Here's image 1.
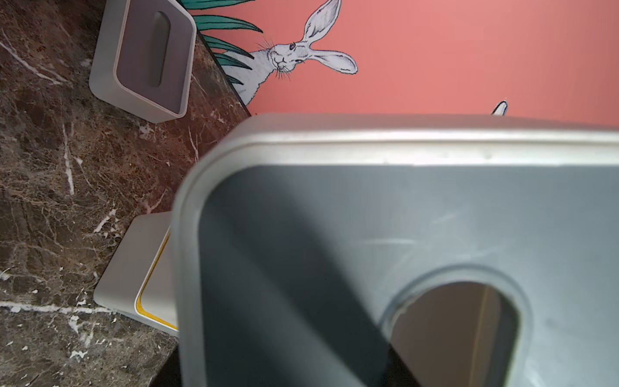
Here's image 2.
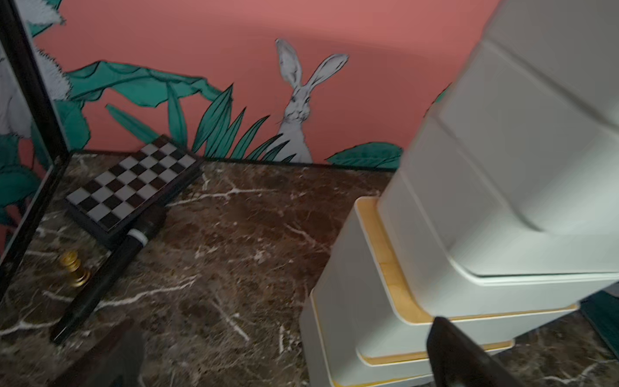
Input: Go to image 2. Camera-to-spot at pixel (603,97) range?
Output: ~14.7 centimeters
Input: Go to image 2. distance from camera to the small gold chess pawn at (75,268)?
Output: ~41.9 centimeters
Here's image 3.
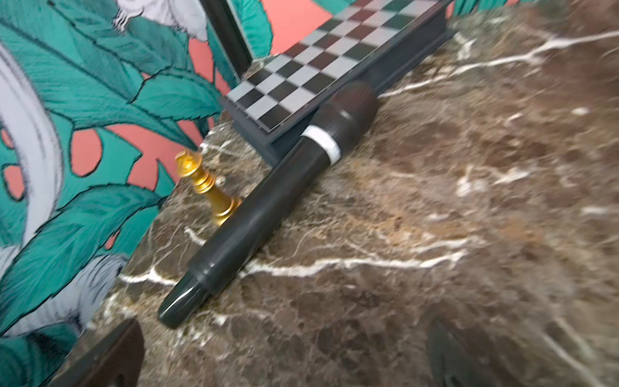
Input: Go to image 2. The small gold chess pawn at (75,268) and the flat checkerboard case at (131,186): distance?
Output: ~17.4 centimeters
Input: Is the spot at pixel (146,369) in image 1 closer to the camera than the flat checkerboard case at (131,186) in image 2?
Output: yep
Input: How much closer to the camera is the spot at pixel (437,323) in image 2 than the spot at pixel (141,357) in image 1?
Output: 32.5 centimeters
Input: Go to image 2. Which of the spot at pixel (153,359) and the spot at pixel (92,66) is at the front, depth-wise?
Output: the spot at pixel (153,359)
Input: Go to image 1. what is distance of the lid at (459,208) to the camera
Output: ~6.9 centimeters
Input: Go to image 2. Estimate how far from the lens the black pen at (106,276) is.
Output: ~44.3 centimeters
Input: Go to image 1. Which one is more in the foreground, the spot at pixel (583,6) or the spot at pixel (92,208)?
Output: the spot at pixel (92,208)
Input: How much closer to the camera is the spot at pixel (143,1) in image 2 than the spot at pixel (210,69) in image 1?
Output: 12.1 centimeters
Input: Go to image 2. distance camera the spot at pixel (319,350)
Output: ~43.2 centimeters
